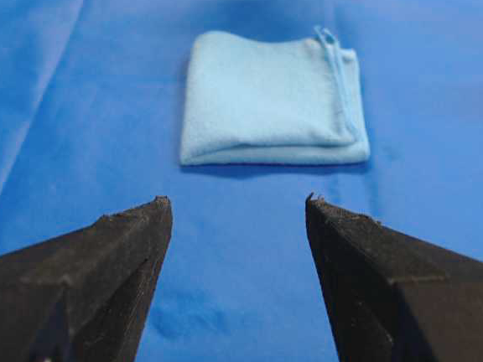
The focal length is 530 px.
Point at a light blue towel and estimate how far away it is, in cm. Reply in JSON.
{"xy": [267, 102], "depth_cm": 43.2}
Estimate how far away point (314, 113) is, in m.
0.42
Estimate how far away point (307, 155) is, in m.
0.41
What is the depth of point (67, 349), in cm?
9.2
